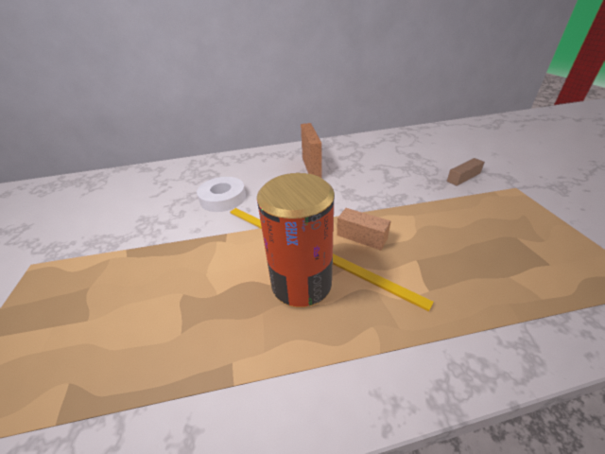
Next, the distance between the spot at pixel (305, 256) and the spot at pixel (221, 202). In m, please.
approximately 0.22 m
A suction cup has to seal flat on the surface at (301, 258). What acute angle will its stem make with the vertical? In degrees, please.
approximately 90°
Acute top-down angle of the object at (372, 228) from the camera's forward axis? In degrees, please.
approximately 57°
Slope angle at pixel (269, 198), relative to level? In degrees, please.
approximately 1°
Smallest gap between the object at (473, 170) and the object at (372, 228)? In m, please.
approximately 0.18 m
